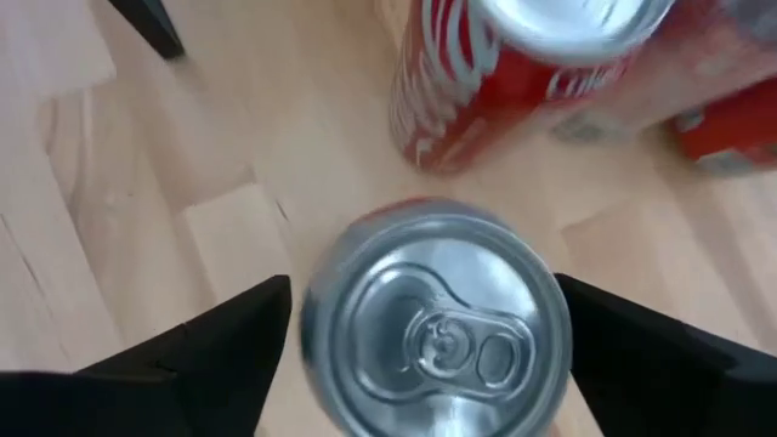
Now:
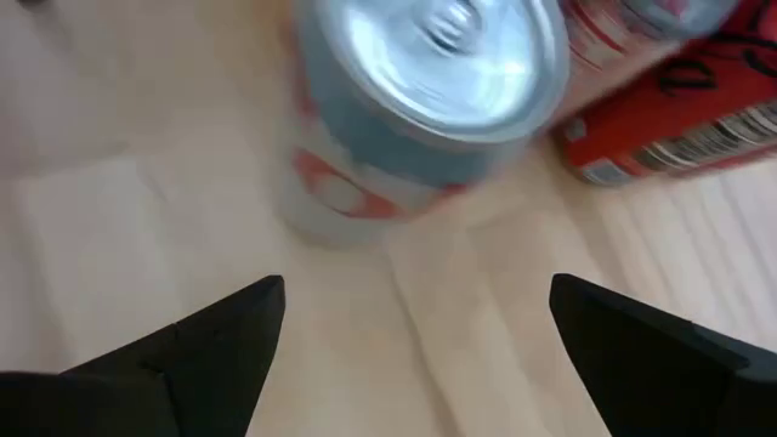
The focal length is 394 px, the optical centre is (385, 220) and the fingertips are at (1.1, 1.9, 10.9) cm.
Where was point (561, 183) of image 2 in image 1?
[671, 176]
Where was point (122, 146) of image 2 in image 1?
[249, 173]
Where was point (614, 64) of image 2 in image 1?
[738, 72]
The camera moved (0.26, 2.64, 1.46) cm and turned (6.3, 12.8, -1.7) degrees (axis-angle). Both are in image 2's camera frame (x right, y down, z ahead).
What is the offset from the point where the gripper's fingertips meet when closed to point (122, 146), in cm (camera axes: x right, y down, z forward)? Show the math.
Same point in image 1: (249, 173)
Lens distortion: small
Corrected for the turn = (249, 173) rotated by (-6.3, -12.8, 1.7) degrees = (143, 208)
Shift in y = 208 − 146 = 62 px
Pixels from centre = 208 − 220 = -12 px
Depth = (focal length × move down − pixels from centre × move ahead) ÷ shift = (394 × 2.64 − (-12) × 1.46) ÷ 62 = (1040.16 − (-17.52)) ÷ 62 = 1057.68 ÷ 62 = 17.1 cm
Right of the camera ≈ -11.6 cm
Down from the camera ≈ -3.2 cm
From the fingertips = (right, down, depth) − fingertips = (-11.6, -3.2, 17.1) − (1.1, 1.9, 10.9) = (-12.7, -5.1, 6.2) cm
If I closed now, would that point be between the fingertips? no
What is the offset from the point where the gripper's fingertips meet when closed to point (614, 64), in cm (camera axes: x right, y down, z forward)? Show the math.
Same point in image 1: (738, 72)
Lens distortion: small
Corrected for the turn = (738, 72) rotated by (-6.3, -12.8, 1.7) degrees = (599, 145)
Shift in y = 145 − 64 = 81 px
Pixels from centre = 145 − 220 = -75 px
Depth = (focal length × move down − pixels from centre × move ahead) ÷ shift = (394 × 2.64 − (-75) × 1.46) ÷ 81 = (1040.16 − (-109.5)) ÷ 81 = 1149.66 ÷ 81 = 14.2 cm
Right of the camera ≈ 8.4 cm
Down from the camera ≈ -5.7 cm
From the fingertips = (right, down, depth) − fingertips = (8.4, -5.7, 14.2) − (1.1, 1.9, 10.9) = (7.3, -7.6, 3.3) cm
If I closed now, would that point be between the fingertips? no
